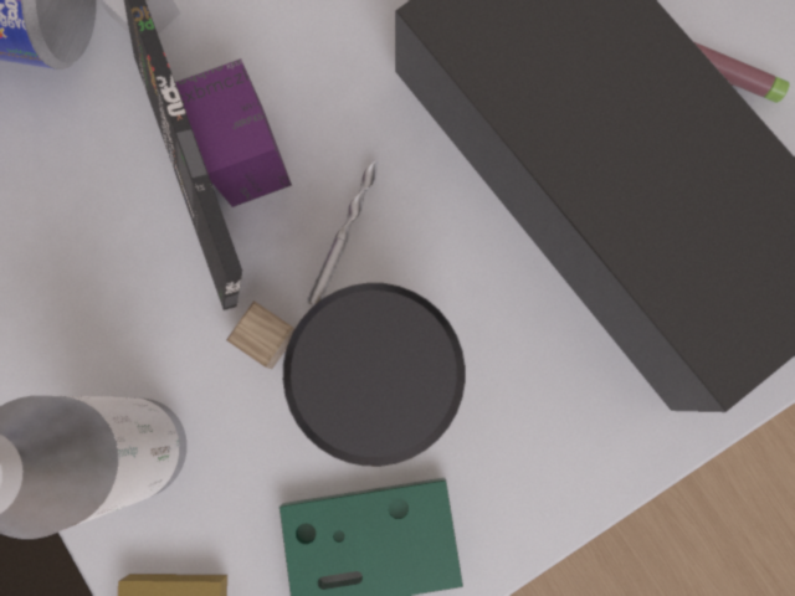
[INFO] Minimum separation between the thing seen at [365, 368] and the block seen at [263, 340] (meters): 0.015
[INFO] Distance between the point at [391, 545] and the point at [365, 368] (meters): 0.129
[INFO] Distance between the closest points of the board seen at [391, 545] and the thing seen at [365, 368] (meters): 0.019
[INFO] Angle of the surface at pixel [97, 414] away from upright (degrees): 0
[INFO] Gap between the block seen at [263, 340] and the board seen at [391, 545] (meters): 0.071
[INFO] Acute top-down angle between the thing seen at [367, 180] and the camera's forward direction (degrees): 22
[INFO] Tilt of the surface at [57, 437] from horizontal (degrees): 67
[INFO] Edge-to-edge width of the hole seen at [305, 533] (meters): 0.011
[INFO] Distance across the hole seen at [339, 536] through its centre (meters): 0.006
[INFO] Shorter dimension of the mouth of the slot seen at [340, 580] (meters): 0.006
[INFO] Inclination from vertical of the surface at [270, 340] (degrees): 89
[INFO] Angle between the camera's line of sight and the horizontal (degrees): 82
